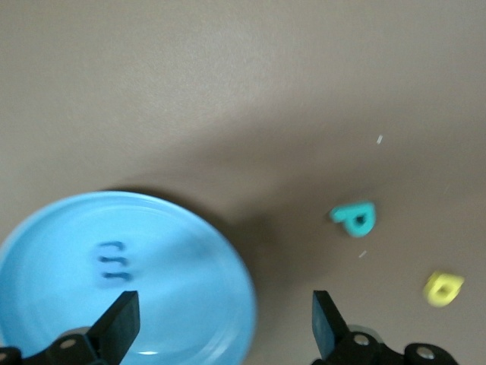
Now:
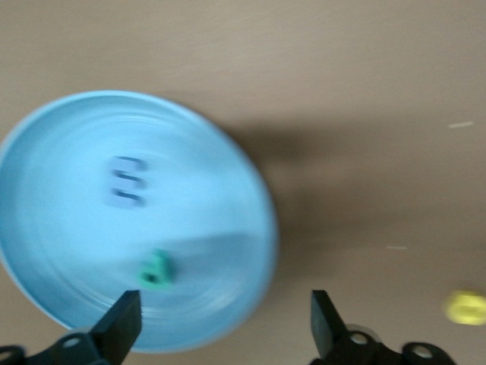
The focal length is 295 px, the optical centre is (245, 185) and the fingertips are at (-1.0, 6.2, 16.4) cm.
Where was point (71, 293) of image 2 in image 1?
out of view
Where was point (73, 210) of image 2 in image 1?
[71, 300]
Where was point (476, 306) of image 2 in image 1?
[452, 284]
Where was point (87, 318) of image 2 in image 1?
out of view
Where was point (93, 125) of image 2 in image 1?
[71, 225]
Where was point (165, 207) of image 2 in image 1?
[152, 276]
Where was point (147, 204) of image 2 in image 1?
[135, 277]
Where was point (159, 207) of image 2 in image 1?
[147, 278]
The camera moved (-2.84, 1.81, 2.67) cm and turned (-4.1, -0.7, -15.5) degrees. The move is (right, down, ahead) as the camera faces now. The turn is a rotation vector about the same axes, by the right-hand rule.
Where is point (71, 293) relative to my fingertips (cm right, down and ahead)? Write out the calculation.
Match in image 1: out of view, so can't triangulate
Depth by eye: about 23.1 cm
Right of the camera: about -13.8 cm
Down from the camera: about 8.6 cm
Offset = (right, down, depth) - fingertips = (-13.8, 8.6, 23.1) - (-1.0, 6.2, 16.4) = (-12.8, 2.4, 6.7) cm
Between the fingers? no
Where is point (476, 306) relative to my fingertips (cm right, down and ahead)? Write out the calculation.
Match in image 1: (452, 284)
Lens distortion: small
Without the rotation = (452, 284) rotated by (4.1, 0.7, 15.5) degrees = (421, 313)
Parallax in x = 421 - 476 = -55 px
Pixels from centre = 421 - 245 = 176 px
Depth = (focal length * move right - pixels from centre * move ahead) / parallax = (295 * (-2.84) - 176 * 2.67) / (-55) = (-837.8 - 469.92) / (-55) = -1307.72 / (-55) = 23.8 cm
Right of the camera: about 18.8 cm
Down from the camera: about 9.8 cm
Offset = (right, down, depth) - fingertips = (18.8, 9.8, 23.8) - (-1.0, 6.2, 16.4) = (19.8, 3.6, 7.4) cm
Between the fingers? no
